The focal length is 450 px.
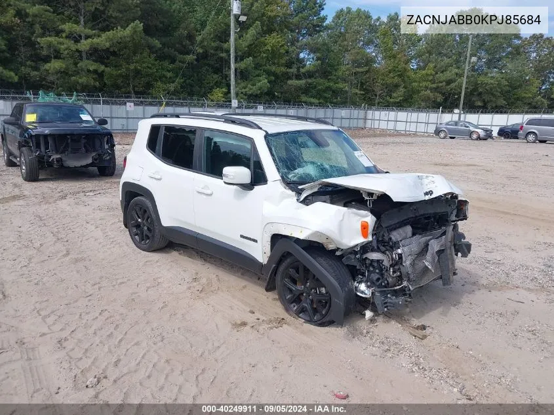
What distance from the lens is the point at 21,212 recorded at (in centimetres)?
803

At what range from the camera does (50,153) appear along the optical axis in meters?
10.4

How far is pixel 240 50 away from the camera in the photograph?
1715 inches

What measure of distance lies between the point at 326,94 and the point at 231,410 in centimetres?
5516

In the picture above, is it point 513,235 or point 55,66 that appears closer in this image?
point 513,235

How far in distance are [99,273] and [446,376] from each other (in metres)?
3.99

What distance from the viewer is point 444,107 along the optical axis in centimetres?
7094

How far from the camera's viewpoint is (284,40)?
50.4 meters

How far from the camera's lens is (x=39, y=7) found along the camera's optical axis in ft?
104

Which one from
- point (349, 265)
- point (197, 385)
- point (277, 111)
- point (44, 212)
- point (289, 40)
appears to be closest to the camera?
point (197, 385)

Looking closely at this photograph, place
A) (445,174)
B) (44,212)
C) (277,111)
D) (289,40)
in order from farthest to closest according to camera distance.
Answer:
(289,40) > (277,111) > (445,174) > (44,212)

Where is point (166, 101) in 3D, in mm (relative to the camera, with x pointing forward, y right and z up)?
(31141, -7748, 7381)

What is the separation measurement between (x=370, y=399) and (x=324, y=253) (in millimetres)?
1308

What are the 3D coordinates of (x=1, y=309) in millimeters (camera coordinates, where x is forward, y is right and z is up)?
(4355, -2693, -1000)

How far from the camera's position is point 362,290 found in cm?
395

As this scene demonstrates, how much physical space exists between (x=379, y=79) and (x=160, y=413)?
67.2m

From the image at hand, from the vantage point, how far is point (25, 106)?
1141cm

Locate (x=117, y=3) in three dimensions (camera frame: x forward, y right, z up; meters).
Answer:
(34.12, -12.21, 15.62)

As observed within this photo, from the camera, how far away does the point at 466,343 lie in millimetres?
3930

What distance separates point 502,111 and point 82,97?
4536 cm

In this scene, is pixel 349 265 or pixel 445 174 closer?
pixel 349 265

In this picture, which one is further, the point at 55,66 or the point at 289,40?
the point at 289,40

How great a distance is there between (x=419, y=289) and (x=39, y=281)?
429 centimetres
